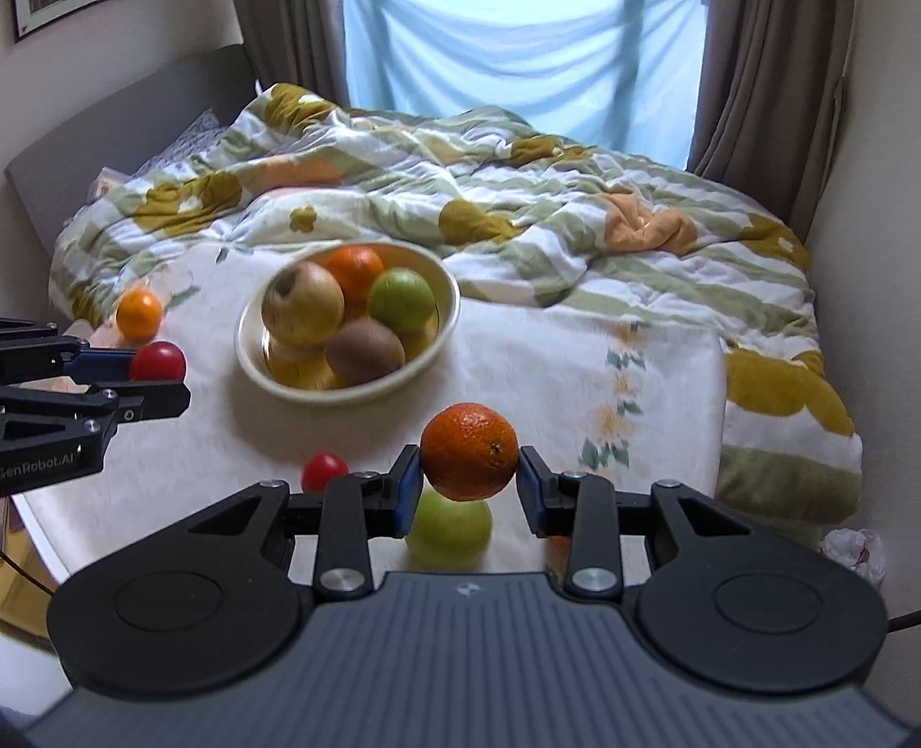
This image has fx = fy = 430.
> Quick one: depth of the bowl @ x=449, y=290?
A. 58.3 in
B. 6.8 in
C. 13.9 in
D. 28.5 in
C
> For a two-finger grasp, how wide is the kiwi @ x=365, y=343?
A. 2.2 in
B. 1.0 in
A
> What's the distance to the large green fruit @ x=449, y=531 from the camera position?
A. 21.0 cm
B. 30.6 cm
A
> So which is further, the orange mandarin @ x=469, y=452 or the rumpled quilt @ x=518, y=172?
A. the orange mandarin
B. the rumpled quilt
B
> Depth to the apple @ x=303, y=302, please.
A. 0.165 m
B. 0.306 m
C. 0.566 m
B
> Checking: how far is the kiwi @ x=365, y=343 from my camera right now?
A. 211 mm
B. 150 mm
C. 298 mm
C
